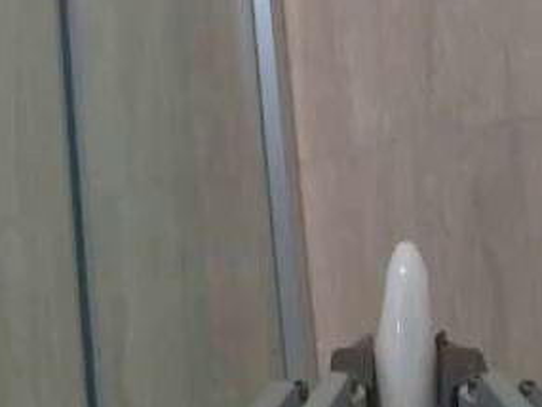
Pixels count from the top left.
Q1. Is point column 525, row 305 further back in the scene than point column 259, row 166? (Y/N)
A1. N.

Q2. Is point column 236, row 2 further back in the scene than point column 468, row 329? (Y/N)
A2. Y.

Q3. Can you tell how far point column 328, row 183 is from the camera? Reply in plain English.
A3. The estimated depth of point column 328, row 183 from the camera is 31.6 in.

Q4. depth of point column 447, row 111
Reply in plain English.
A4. By my estimate, point column 447, row 111 is 29.4 in from the camera.

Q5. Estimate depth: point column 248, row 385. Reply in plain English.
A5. From the viewpoint of this photo, point column 248, row 385 is 32.0 in away.

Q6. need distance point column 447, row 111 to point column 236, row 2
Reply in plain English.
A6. The vector from point column 447, row 111 to point column 236, row 2 has a length of 12.4 in.

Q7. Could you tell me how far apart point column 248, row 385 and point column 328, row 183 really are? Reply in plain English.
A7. The distance separating point column 248, row 385 and point column 328, row 183 is roughly 8.6 in.

